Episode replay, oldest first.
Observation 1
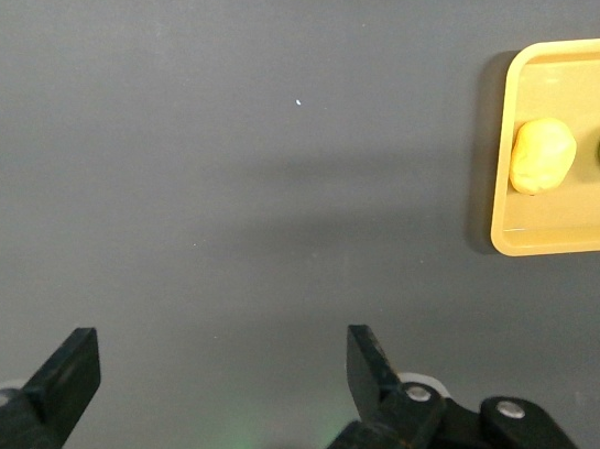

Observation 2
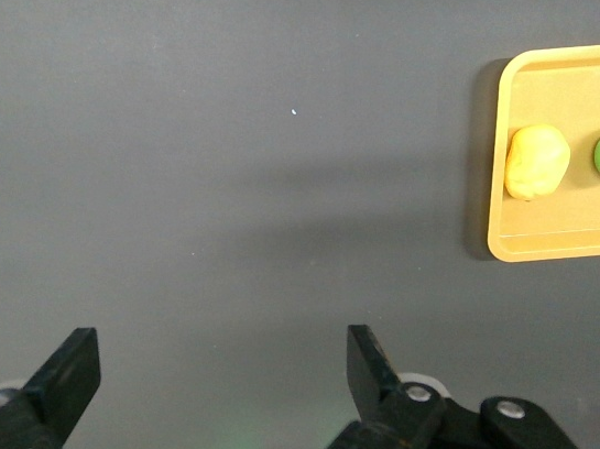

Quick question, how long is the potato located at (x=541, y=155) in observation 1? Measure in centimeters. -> ~9.3 centimeters
